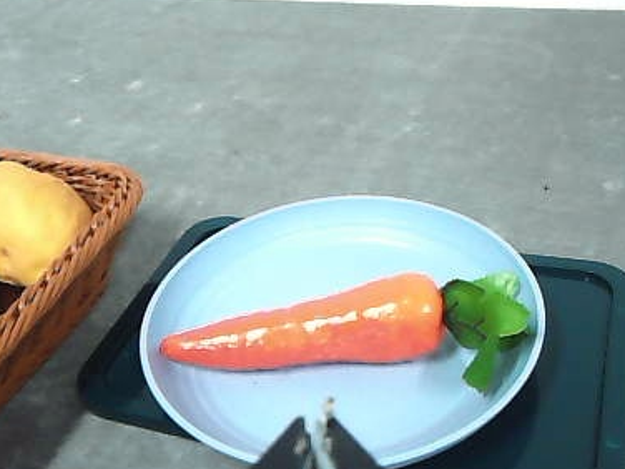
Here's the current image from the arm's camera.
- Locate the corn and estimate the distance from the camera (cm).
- This photo doesn't show any corn.
- Answer this for the image: point (549,19) closer to the camera than the green leaves? True or false?
- false
- Point to the carrot.
- (326,325)
- How far are point (324,42) and point (356,213) from each other? Round it. Tell me briefly.
- Point (324,42) and point (356,213) sit about 31 centimetres from each other.
- Point to a dark tray, then give the depth in cm.
- (567,428), 32 centimetres
- camera to point (353,210) distance pls
Round it. Answer in a sentence.
- The distance from the camera to point (353,210) comes out to 43 centimetres.
